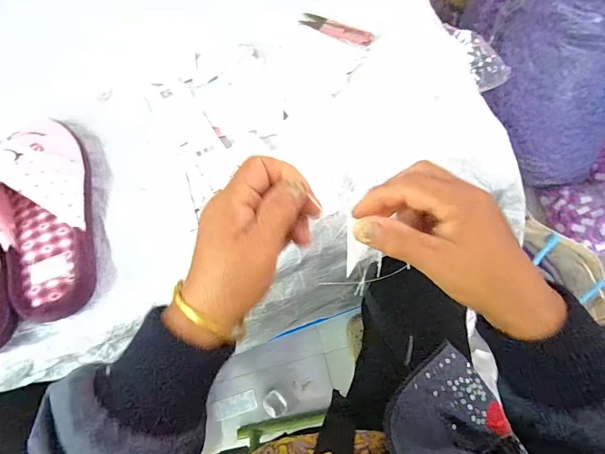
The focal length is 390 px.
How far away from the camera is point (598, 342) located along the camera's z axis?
0.248 meters

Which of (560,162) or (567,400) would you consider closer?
(567,400)

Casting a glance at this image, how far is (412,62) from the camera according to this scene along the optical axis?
0.463 metres

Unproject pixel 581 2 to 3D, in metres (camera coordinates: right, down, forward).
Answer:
(0.503, -0.406, 0.688)

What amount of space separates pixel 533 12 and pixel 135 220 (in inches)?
32.23

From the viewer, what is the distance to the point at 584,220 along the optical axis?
2.844 ft

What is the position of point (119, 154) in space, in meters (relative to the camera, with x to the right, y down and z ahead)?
(-0.217, -0.086, 0.460)

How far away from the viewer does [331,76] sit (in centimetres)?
48.0

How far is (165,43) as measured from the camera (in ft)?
1.735

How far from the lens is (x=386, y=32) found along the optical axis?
0.507m

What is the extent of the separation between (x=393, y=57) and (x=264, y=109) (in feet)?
0.565

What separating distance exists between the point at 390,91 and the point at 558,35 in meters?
0.523

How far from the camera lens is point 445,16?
0.999 metres

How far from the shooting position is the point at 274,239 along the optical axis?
25.2 centimetres

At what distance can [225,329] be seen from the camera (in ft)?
0.845

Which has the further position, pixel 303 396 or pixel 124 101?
pixel 303 396

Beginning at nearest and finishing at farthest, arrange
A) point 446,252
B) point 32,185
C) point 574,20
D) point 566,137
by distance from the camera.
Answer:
point 446,252 < point 32,185 < point 574,20 < point 566,137

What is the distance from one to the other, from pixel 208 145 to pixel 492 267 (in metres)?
0.328

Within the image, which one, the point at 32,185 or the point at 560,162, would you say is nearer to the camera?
the point at 32,185

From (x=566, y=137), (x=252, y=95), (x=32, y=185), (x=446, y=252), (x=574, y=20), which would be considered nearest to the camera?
(x=446, y=252)

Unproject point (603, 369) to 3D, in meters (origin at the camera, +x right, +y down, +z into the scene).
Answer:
(0.192, 0.091, 0.244)

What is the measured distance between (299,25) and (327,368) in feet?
2.239

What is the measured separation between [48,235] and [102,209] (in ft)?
0.192
